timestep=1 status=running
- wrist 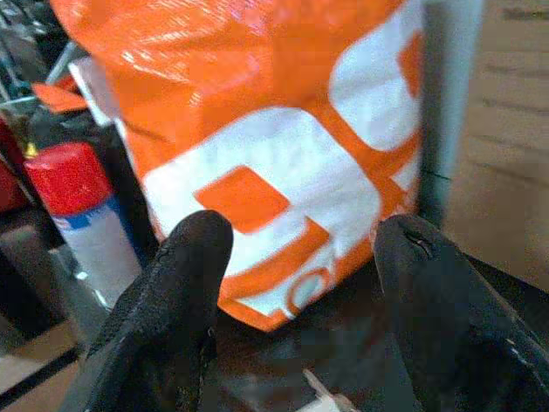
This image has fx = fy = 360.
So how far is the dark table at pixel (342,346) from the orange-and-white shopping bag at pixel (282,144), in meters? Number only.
0.224
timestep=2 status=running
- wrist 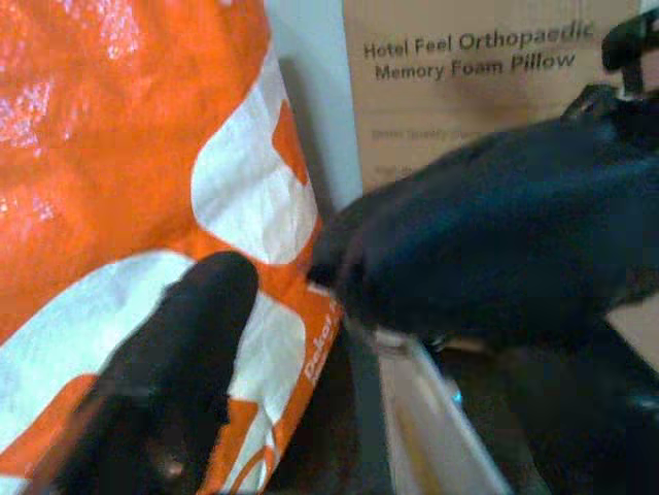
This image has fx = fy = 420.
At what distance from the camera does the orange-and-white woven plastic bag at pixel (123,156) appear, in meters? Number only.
0.194
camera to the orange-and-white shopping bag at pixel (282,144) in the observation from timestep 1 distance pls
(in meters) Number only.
0.303
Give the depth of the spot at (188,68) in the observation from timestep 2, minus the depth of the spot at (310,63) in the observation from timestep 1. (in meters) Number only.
-0.066
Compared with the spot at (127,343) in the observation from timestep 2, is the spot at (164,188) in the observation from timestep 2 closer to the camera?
No
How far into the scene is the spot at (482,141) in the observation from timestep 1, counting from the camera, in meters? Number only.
0.376
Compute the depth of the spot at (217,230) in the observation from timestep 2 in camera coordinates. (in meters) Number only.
0.247
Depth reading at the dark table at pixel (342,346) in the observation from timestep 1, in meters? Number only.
0.376
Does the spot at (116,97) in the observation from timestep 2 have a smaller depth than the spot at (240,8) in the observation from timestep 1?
Yes
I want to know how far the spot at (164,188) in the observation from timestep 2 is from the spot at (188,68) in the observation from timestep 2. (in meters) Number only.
0.063
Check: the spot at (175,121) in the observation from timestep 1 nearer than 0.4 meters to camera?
Yes
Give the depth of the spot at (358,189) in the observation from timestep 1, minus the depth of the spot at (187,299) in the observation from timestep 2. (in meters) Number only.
0.288
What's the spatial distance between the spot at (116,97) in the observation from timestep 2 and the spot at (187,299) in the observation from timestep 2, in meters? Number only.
0.153
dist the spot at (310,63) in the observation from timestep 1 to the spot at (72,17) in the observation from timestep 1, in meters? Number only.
0.183
